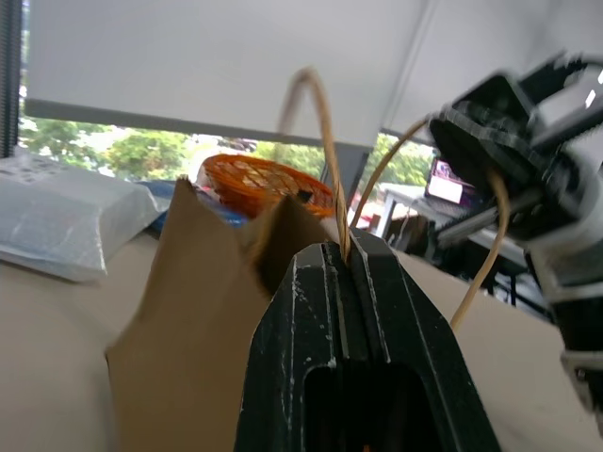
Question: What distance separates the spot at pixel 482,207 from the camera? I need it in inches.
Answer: It's roughly 7.5 in from the lens.

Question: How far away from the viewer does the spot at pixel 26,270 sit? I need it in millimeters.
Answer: Close to 373 mm.

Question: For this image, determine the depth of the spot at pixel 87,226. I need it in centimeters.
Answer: About 37.3 cm.

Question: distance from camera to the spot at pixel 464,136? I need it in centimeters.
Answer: The camera is 14.2 cm from the spot at pixel 464,136.

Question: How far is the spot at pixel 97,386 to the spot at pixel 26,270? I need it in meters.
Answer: I'd say 0.180 m.

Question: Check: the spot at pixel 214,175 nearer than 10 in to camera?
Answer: No

